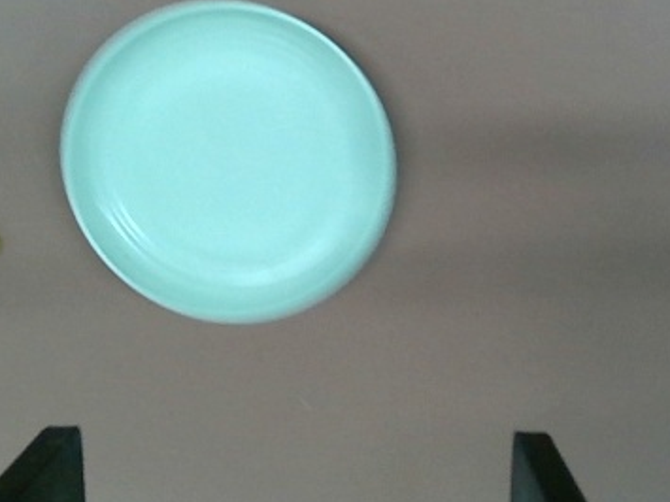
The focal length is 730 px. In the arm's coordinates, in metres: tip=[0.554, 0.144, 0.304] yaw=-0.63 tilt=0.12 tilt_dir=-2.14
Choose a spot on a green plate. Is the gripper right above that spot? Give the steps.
Green plate: at (229, 161)
Spot straight below the gripper: (326, 165)
Offset right in the picture ≈ -0.062 m
Offset up in the picture ≈ 0.003 m
Picture right, in the arm's axes = (cos(yaw), sin(yaw)) = (cos(-0.63), sin(-0.63)) = (0.808, -0.589)
Picture up, in the arm's axes = (-sin(yaw), cos(yaw)) = (0.589, 0.808)
Move = offset right * picture right + offset up * picture up = -0.062 * (0.808, -0.589) + 0.003 * (0.589, 0.808) = (-0.048, 0.039) m
Target = tip + move = (0.554, 0.144) + (-0.048, 0.039) = (0.506, 0.183) m
Length of the move = sqrt((-0.048)^2 + 0.039^2) = 0.062 m
Lined up (within 0.02 m)? 0.062 >= 0.02, so no
